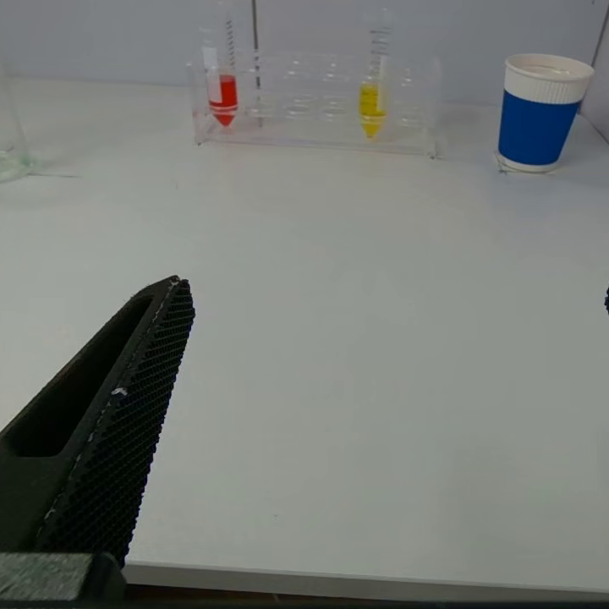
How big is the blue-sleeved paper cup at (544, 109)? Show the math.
Real size ≈ 11.0 cm
Edges: (539, 171), (550, 55)
Apparent size = √((550 − 539)² + (171 − 55)²) = 117 px
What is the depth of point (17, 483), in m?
0.071
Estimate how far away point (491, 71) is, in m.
0.655
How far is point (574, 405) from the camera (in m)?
0.286
